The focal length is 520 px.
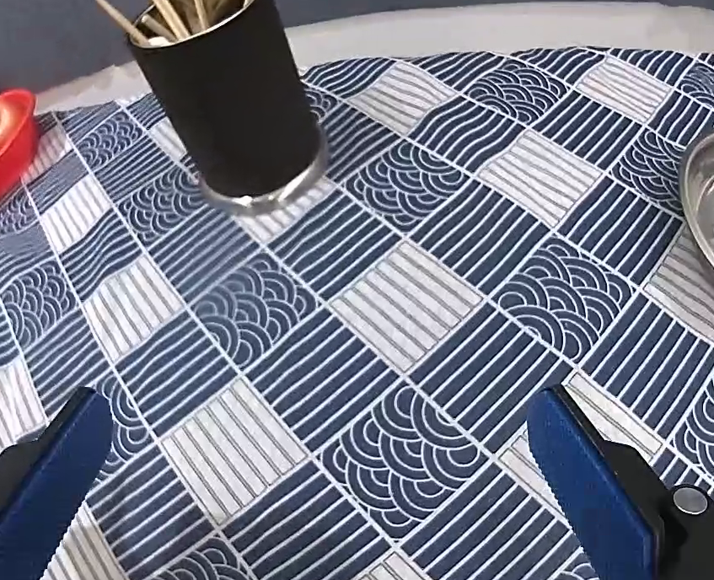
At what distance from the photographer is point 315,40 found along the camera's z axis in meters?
0.52

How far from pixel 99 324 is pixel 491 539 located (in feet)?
1.04

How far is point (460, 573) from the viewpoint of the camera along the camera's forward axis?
245 millimetres

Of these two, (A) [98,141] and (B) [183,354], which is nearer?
(B) [183,354]

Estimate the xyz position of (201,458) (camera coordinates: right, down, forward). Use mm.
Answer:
(-95, 107, 304)

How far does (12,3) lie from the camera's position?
1.559ft

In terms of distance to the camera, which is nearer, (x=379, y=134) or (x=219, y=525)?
(x=219, y=525)

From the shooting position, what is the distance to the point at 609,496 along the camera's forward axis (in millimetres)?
78

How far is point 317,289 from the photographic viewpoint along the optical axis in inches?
13.89

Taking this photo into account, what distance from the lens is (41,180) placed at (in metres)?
0.49

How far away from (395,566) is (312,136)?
31.1 cm

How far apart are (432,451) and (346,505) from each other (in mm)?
57

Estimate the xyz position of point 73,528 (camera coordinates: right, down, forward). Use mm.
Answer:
(-187, 167, 287)

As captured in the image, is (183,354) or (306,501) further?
(183,354)

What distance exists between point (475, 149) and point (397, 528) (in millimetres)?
277

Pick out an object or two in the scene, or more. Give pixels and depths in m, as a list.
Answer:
- black utensil holder [233,106]: 0.322 m

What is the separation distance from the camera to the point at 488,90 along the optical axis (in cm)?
42.3

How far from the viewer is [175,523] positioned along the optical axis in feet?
0.93
